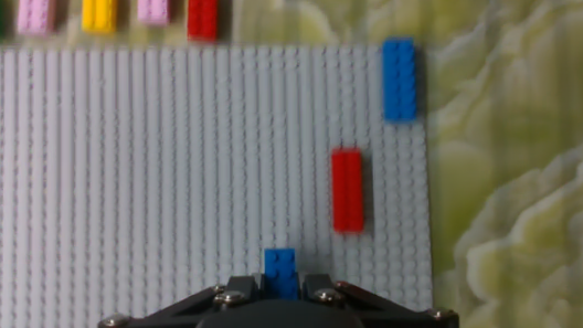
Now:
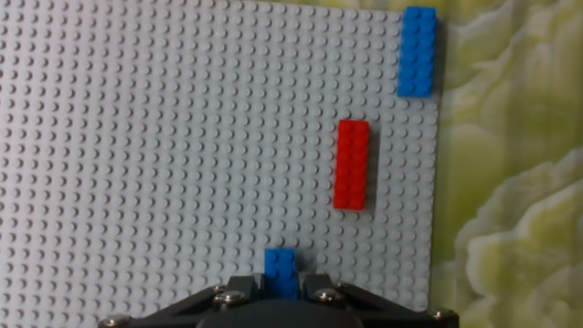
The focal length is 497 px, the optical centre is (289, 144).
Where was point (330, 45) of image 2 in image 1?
[316, 81]
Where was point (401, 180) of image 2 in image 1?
[396, 200]
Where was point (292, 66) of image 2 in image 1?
[281, 103]
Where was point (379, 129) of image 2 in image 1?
[370, 155]
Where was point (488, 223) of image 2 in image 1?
[483, 232]
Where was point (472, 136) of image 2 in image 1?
[459, 152]
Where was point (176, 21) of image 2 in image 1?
[165, 71]
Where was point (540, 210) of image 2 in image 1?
[531, 216]
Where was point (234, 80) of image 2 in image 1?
[228, 122]
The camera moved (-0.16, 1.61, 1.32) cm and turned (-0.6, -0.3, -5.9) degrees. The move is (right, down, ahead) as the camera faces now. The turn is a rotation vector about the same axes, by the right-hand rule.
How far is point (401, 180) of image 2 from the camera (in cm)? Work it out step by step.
In image 1: (396, 200)
Lens distortion: small
Corrected for the turn = (396, 200) rotated by (0.6, 0.3, 5.9) degrees = (393, 206)
Shift in y = 206 - 180 = 26 px
Pixels from centre = 206 - 144 = 62 px
Depth = (focal length * move down - pixels from centre * move ahead) / shift = (497 * 1.61 - 62 * 1.32) / 26 = (800.17 - 81.84) / 26 = 718.33 / 26 = 27.6 cm
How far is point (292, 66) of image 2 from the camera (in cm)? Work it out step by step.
In image 1: (281, 103)
Lens distortion: small
Corrected for the turn = (281, 103) rotated by (0.6, 0.3, 5.9) degrees = (288, 97)
Shift in y = 97 - 66 = 31 px
Pixels from centre = 97 - 144 = -47 px
Depth = (focal length * move down - pixels from centre * move ahead) / shift = (497 * 1.61 - (-47) * 1.32) / 31 = (800.17 - (-62.04)) / 31 = 862.21 / 31 = 27.8 cm
